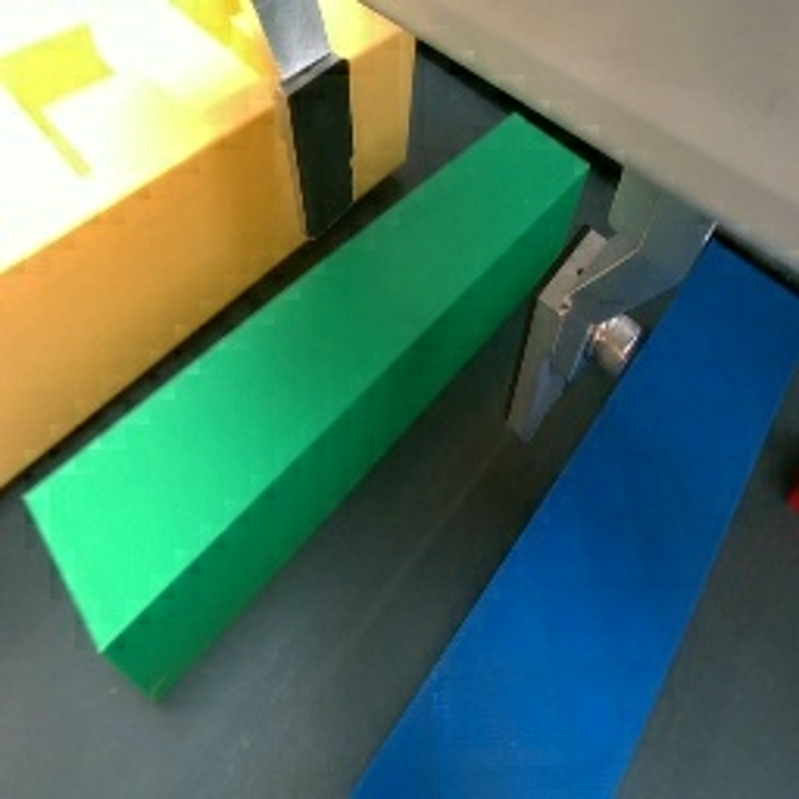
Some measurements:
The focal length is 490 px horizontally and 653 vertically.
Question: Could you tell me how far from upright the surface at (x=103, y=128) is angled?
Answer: 89°

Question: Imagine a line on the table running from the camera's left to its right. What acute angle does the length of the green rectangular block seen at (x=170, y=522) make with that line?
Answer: 46°

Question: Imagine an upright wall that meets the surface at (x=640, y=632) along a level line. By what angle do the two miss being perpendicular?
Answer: 0°

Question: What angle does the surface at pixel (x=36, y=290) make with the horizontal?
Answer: 89°

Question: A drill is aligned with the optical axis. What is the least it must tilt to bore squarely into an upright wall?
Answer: 53°

